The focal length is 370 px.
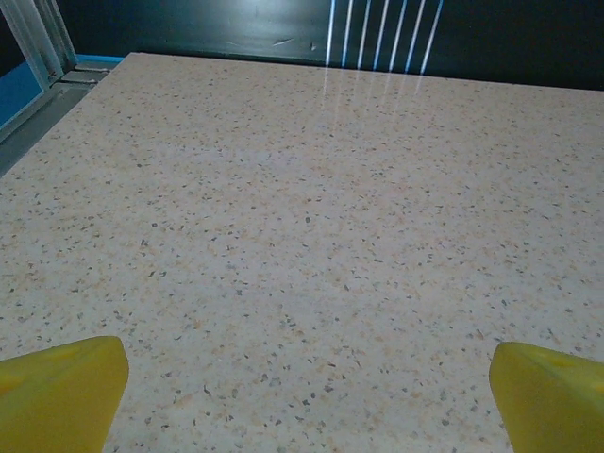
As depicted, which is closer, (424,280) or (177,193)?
(424,280)

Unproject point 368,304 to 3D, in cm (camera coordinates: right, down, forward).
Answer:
(3.7, 4.3, 20.2)

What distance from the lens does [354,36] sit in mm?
401

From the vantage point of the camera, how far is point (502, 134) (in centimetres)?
33.2

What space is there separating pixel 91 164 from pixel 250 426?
0.222 metres

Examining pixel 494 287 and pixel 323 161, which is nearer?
pixel 494 287

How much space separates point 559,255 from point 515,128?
0.159 metres

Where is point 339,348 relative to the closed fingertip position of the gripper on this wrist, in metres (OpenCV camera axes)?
(0.017, 0.027, 0.090)

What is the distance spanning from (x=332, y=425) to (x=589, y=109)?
414 mm

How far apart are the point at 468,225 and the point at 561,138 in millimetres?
171

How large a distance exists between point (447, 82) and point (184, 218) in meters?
0.327

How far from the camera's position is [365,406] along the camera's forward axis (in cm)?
16.4

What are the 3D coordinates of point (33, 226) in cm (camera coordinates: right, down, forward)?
(-16.8, 0.1, 22.8)

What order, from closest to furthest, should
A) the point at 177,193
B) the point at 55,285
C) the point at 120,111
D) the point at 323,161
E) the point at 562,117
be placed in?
the point at 55,285 < the point at 177,193 < the point at 323,161 < the point at 120,111 < the point at 562,117

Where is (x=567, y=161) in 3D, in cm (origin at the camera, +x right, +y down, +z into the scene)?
(22.5, -5.4, 30.7)

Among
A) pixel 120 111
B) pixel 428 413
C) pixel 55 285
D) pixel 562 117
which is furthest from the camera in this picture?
pixel 562 117

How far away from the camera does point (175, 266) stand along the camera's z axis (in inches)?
8.35

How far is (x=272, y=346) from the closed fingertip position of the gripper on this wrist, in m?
0.094

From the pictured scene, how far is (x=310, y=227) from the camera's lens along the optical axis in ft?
0.785

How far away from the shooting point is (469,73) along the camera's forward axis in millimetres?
423

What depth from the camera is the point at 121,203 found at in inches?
9.68

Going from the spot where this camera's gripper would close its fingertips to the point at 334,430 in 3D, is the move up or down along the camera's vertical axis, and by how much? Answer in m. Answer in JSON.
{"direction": "down", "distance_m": 0.054}

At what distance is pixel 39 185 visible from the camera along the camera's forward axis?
25.4 centimetres

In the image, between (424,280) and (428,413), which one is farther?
(424,280)

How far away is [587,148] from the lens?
323 millimetres

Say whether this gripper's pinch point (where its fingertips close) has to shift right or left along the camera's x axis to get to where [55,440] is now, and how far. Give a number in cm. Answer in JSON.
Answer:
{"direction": "left", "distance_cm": 4.9}

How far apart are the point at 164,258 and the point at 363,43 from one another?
1.075 ft
